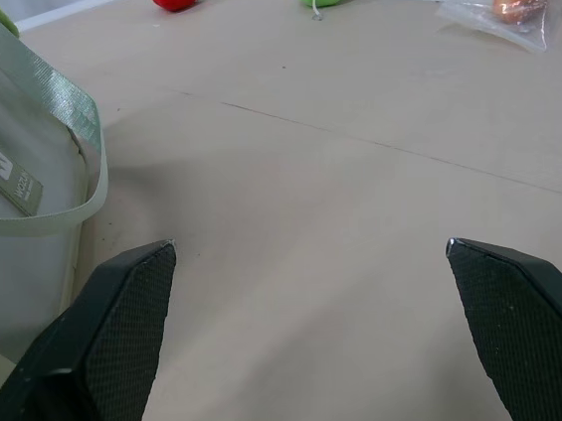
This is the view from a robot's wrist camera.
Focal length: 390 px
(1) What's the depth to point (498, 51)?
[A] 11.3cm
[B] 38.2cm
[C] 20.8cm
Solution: [B]
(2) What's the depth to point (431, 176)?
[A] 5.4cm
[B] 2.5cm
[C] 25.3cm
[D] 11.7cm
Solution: [C]
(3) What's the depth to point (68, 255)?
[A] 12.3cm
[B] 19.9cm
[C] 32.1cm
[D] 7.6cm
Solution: [B]
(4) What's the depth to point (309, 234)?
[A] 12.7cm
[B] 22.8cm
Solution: [B]
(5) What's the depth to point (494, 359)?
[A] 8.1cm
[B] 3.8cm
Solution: [A]
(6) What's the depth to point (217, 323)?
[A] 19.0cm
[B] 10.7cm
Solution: [A]
